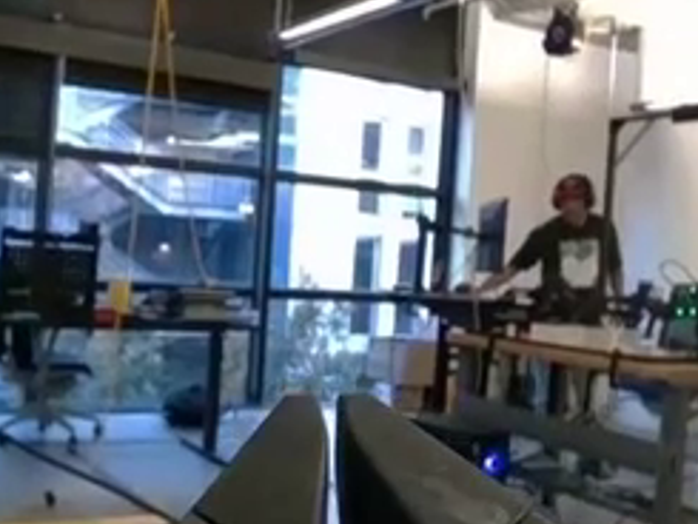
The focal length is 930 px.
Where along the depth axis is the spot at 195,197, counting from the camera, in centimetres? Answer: The depth is 555.2cm.
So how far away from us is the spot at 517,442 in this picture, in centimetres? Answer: Its depth is about 441.0cm.
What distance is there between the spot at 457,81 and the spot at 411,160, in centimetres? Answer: ~57.8cm
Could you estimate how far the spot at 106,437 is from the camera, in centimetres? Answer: It's 508.0cm away.
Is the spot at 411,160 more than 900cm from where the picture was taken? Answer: No.
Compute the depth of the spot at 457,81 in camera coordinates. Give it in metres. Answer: 6.011m from the camera.
